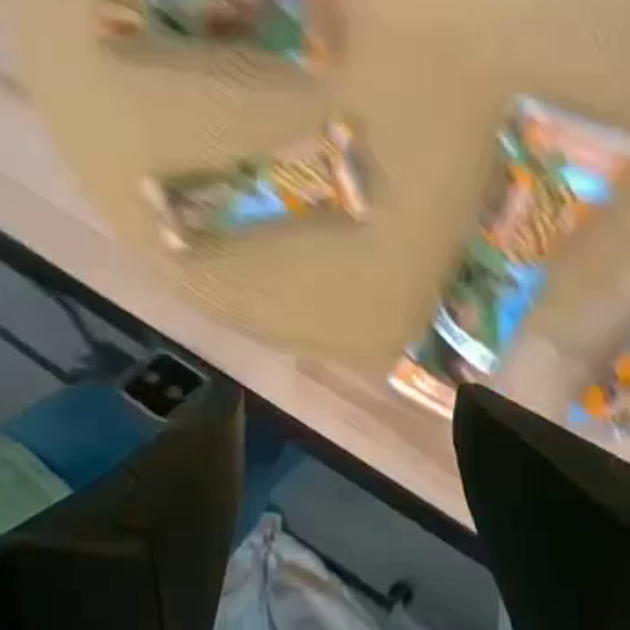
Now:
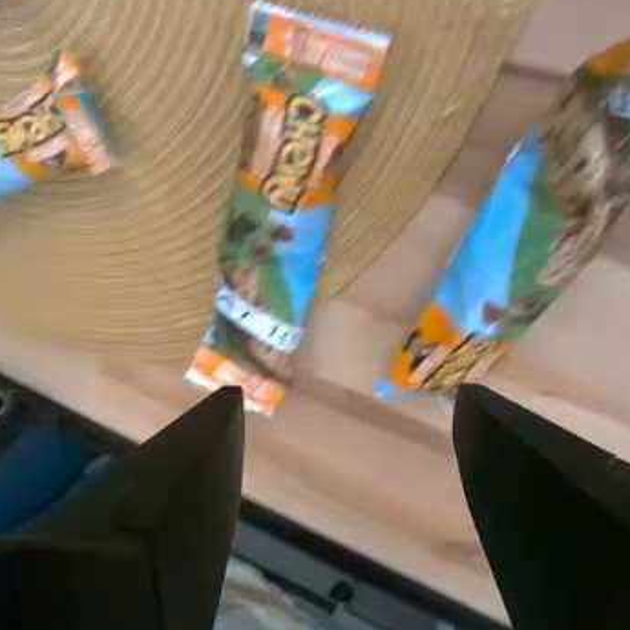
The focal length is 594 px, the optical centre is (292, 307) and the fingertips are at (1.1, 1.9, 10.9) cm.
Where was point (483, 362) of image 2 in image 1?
out of view
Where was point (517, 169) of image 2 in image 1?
out of view
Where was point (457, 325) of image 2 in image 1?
out of view
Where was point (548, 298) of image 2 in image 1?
out of view
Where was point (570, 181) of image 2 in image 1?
out of view
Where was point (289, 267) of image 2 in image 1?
[504, 308]
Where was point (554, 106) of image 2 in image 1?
out of view
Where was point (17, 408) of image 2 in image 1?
[213, 388]
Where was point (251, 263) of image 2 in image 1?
[474, 301]
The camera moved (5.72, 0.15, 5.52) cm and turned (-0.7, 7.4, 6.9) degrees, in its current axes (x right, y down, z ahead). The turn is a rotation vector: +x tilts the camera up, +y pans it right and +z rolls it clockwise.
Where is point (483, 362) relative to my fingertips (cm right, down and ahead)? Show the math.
Match in image 1: out of view, so can't triangulate
Depth by eye ≈ 17.9 cm
Right of the camera = (x - centre x) × depth / focal length = (483 - 292) × 17.9 / 594 = 5.8 cm
Down from the camera = (y - centre y) × depth / focal length = (362 - 307) × 17.9 / 594 = 1.7 cm
From the fingertips = (right, down, depth) - fingertips = (5.8, 1.7, 17.9) - (1.1, 1.9, 10.9) = (4.7, -0.2, 7.0) cm
Between the fingers? no
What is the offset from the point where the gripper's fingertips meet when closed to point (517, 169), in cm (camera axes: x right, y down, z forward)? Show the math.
Match in image 1: out of view, so can't triangulate
Depth by eye ≈ 15.2 cm
Right of the camera = (x - centre x) × depth / focal length = (517 - 292) × 15.2 / 594 = 5.8 cm
Down from the camera = (y - centre y) × depth / focal length = (169 - 307) × 15.2 / 594 = -3.5 cm
From the fingertips = (right, down, depth) - fingertips = (5.8, -3.5, 15.2) - (1.1, 1.9, 10.9) = (4.7, -5.4, 4.3) cm
Between the fingers? no
